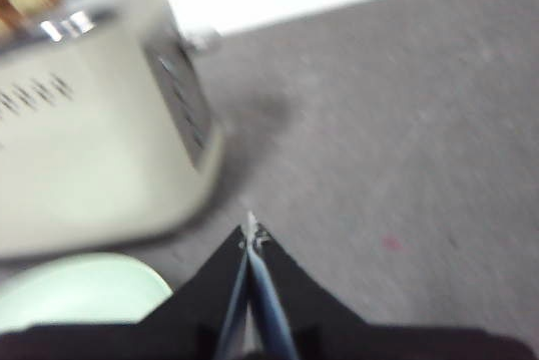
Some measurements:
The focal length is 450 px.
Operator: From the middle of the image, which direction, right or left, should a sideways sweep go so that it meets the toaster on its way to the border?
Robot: left
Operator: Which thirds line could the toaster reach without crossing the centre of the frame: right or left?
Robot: left
